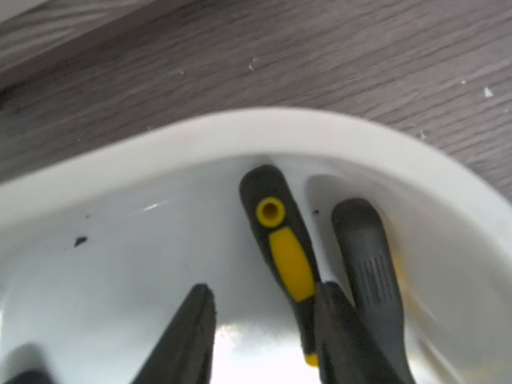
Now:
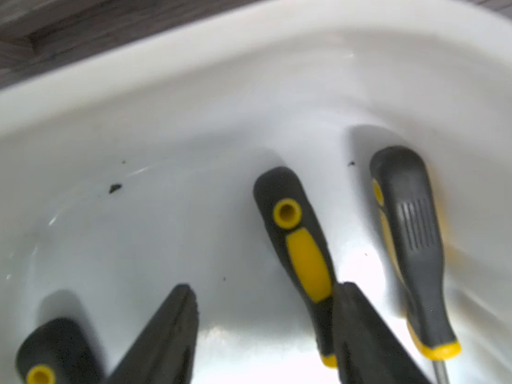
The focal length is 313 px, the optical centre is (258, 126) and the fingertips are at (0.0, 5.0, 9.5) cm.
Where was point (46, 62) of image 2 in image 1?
[12, 117]
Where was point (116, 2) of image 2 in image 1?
[78, 57]
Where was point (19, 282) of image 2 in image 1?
out of view
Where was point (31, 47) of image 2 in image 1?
out of view
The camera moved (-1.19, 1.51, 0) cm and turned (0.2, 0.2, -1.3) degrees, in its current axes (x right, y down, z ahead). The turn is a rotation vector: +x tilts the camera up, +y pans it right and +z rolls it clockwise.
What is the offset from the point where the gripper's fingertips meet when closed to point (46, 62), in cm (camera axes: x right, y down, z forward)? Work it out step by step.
Same point in image 1: (12, 117)
Lens distortion: small
Corrected for the turn = (12, 117) rotated by (-0.2, -0.2, 1.3) degrees = (11, 112)
Parallax in y = 112 - 62 = 50 px
Pixels from centre = 112 - 126 = -14 px
Depth = (focal length * move down - pixels from centre * move ahead) / parallax = (313 * 1.51 - (-14) * 0) / 50 = (472.63 - 0) / 50 = 472.63 / 50 = 9.5 cm
Right of the camera = (x - centre x) * depth / focal length = (46 - 258) * 9.5 / 313 = -6.4 cm
Down from the camera = (y - centre y) * depth / focal length = (62 - 126) * 9.5 / 313 = -1.9 cm
Offset = (right, down, depth) - fingertips = (-6.4, -1.9, 9.5) - (0.0, 5.0, 9.5) = (-6.4, -6.9, 0.0) cm
Between the fingers? no
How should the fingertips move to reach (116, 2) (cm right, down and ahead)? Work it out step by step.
Same point in image 1: (78, 57)
Lens distortion: small
Corrected for the turn = (78, 57) rotated by (-0.2, -0.2, 1.3) degrees = (78, 54)
Parallax in y = 54 - 2 = 52 px
Pixels from centre = 54 - 126 = -72 px
Depth = (focal length * move down - pixels from centre * move ahead) / parallax = (313 * 1.51 - (-72) * 0) / 52 = (472.63 - 0) / 52 = 472.63 / 52 = 9.1 cm
Right of the camera ~ -4.2 cm
Down from the camera ~ -3.4 cm
Offset = (right, down, depth) - fingertips = (-4.2, -3.4, 9.1) - (0.0, 5.0, 9.5) = (-4.2, -8.4, -0.4) cm
Between the fingers? no
